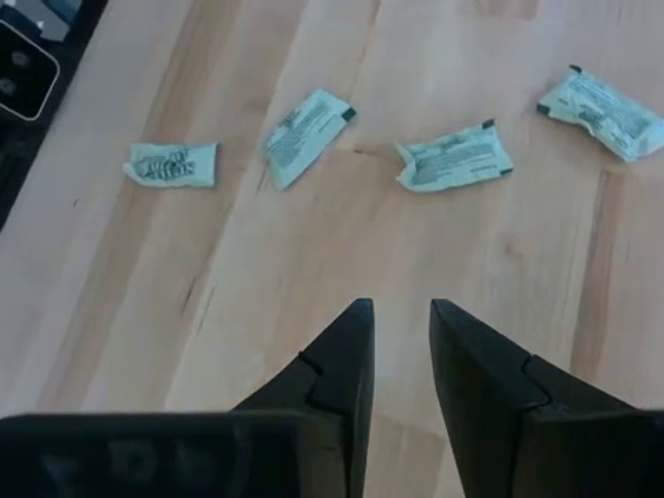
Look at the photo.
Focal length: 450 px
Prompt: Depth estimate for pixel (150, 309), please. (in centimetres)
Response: Depth: 24.2 cm.

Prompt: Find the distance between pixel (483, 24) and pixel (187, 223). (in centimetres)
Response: I'd say 19.4 cm.

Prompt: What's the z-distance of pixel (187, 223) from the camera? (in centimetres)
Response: That's 25.0 cm.

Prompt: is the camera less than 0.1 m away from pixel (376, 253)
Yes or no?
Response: No

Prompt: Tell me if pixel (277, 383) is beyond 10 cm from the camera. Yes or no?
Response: No

